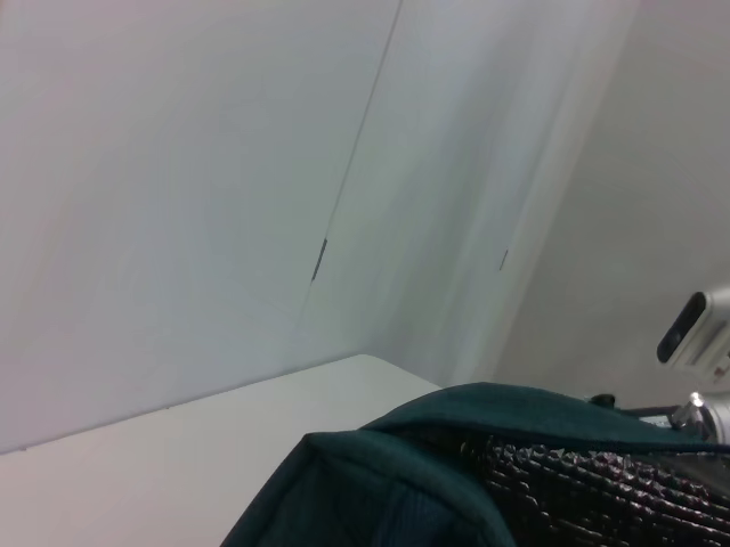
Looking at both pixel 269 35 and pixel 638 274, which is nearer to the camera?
pixel 269 35

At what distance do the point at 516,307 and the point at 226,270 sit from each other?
1.18 m

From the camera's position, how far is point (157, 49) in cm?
41.1

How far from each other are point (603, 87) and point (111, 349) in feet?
4.49

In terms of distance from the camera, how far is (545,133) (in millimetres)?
1258

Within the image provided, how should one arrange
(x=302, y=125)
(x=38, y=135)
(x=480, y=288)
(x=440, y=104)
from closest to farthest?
(x=38, y=135)
(x=302, y=125)
(x=440, y=104)
(x=480, y=288)

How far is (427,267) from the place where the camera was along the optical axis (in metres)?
0.97

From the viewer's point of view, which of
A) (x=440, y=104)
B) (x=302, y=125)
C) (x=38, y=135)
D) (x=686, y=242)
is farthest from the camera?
(x=686, y=242)

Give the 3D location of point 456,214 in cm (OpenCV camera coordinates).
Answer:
(14.2, -8.9, 99.4)

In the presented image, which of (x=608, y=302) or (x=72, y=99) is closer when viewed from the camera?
(x=72, y=99)

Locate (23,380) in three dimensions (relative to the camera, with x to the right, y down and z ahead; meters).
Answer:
(-0.200, 0.062, 0.421)

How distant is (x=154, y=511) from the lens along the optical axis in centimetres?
43.5

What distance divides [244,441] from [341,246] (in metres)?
0.24

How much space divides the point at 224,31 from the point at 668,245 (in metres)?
1.33

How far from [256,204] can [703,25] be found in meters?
1.34

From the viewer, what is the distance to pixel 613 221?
1585 millimetres

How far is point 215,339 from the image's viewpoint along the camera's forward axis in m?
0.58

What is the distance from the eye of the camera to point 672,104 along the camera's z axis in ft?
5.01

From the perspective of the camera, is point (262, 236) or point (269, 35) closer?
point (269, 35)

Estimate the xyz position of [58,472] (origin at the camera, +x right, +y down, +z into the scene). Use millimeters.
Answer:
(-187, 123, 439)

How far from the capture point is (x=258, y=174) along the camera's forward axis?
0.54 m

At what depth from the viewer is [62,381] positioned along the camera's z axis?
1.472 ft

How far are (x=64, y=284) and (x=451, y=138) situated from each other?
0.56 m
